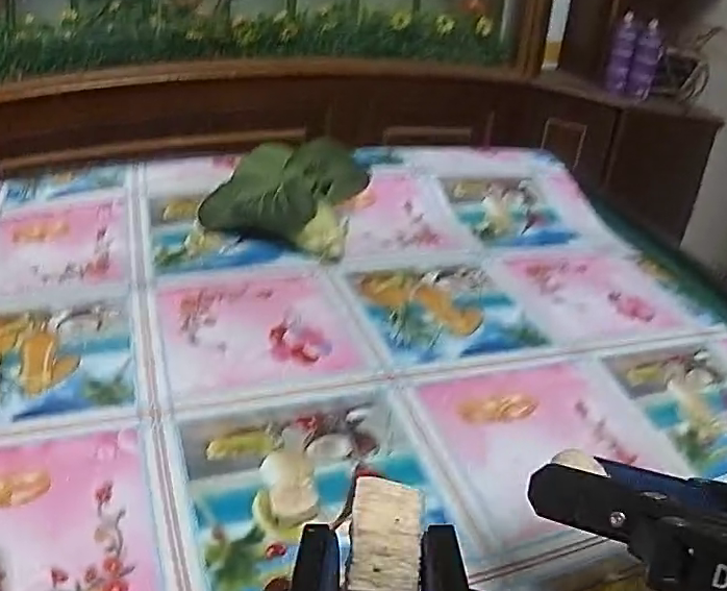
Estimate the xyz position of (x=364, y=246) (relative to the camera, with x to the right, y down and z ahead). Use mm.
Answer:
(0, -43, 557)

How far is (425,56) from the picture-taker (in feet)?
4.73

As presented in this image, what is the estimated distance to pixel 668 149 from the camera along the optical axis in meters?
1.55

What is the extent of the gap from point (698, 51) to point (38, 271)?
1.80 m

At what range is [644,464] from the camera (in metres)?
0.35

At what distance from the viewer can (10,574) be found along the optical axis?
245mm

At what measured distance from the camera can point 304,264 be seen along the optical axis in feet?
1.70

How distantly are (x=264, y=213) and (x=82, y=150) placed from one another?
878 millimetres

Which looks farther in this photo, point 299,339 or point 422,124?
point 422,124

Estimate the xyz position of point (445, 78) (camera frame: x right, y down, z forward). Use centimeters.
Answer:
(18.4, -50.2, 141.7)

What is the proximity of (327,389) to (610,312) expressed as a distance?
259 mm

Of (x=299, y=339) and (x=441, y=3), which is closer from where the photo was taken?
(x=299, y=339)

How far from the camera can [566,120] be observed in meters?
1.51

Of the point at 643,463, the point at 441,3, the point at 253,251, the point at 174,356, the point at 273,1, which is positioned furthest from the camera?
the point at 441,3

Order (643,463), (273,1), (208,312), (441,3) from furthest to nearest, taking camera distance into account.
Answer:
(441,3) > (273,1) > (208,312) > (643,463)

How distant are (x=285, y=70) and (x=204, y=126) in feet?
0.67

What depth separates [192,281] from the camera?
478mm

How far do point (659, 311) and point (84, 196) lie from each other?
0.53 meters

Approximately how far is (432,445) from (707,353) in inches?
10.68

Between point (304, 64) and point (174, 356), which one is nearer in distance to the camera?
point (174, 356)

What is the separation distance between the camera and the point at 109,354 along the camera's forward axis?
0.39m

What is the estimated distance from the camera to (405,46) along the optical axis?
142.7cm

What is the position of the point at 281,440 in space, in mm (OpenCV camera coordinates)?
(-45, 78, 342)
